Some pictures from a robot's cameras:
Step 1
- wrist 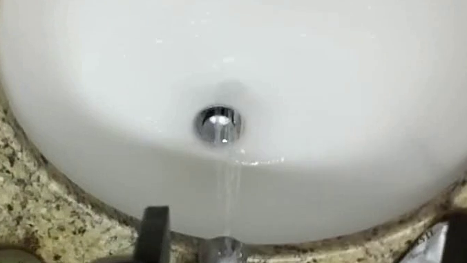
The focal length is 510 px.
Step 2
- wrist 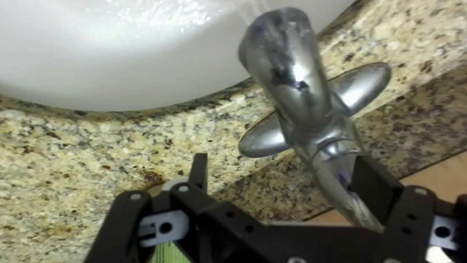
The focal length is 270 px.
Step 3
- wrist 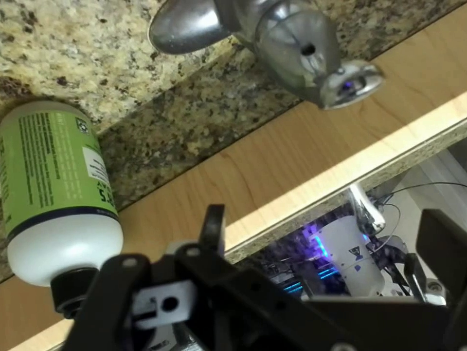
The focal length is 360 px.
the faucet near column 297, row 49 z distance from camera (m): 0.183
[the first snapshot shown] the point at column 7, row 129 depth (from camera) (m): 0.420
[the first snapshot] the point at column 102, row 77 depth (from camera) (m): 0.405
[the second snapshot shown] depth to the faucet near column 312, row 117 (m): 0.170
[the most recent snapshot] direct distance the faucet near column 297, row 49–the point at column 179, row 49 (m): 0.108
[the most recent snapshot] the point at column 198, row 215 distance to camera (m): 0.250
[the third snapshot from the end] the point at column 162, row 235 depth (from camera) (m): 0.133
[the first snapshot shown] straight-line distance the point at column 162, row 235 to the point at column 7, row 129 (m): 0.334
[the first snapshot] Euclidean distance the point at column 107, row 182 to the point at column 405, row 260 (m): 0.305
